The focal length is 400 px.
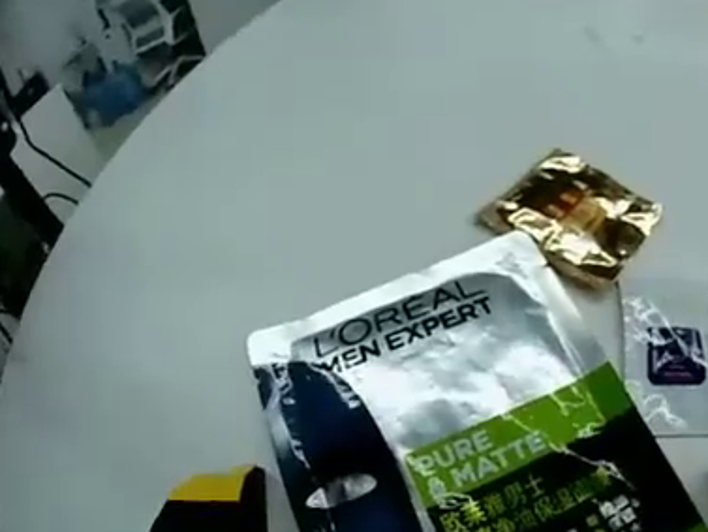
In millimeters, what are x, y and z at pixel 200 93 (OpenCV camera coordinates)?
(-165, -169, 352)

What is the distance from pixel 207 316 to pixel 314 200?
76 millimetres

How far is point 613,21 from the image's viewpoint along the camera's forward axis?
28.0cm

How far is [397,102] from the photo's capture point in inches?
9.29

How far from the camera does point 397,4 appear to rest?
38.1 centimetres

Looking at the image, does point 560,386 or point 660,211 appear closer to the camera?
point 560,386

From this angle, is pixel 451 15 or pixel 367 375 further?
pixel 451 15

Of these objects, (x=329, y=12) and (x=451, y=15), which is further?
(x=329, y=12)

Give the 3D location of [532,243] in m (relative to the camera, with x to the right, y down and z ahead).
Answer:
(0.070, -0.010, 0.146)

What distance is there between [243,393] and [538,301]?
117 millimetres

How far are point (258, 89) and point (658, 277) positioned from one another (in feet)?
1.035

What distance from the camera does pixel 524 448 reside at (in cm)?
10.2

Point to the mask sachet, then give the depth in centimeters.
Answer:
(468, 487), 10.0 centimeters

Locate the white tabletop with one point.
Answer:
(402, 121)

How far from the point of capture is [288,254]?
0.592ft

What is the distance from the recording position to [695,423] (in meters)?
0.086

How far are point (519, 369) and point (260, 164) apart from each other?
186 mm

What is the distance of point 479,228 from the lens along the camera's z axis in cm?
16.0

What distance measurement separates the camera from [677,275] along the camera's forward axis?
0.119m
